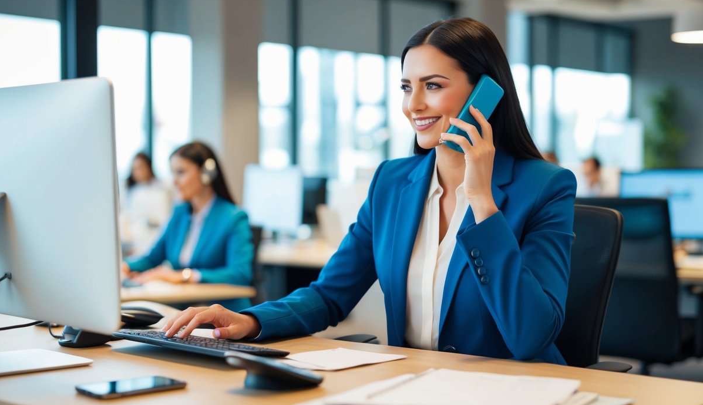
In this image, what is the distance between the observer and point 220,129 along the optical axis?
25.6 feet

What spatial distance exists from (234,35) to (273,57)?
146 centimetres

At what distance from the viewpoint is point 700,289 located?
11.8ft

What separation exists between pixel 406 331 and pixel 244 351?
544 millimetres

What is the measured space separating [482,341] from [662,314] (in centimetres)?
185

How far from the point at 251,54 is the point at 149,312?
6.31 meters

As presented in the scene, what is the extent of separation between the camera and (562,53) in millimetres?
12971

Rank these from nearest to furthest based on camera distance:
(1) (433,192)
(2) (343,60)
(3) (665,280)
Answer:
(1) (433,192) < (3) (665,280) < (2) (343,60)

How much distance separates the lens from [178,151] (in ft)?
13.1

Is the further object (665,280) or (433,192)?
(665,280)

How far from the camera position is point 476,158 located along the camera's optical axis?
162 centimetres

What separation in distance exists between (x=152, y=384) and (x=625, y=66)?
46.3 ft

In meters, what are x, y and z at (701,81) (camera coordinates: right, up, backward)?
(6.03, 2.08, -13.49)

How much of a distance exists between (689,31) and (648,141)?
27.5 feet

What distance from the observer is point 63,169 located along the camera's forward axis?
1.35 meters

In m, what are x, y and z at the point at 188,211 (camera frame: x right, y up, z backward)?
(-0.85, -0.05, -4.04)

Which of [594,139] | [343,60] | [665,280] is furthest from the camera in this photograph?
[594,139]

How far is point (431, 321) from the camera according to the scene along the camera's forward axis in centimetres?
185

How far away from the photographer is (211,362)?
152cm

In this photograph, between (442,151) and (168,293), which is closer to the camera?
(442,151)

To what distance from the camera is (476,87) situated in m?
1.78

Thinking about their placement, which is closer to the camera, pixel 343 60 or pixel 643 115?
pixel 343 60

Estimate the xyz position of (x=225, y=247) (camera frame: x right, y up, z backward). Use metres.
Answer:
(-0.62, -0.22, -3.88)
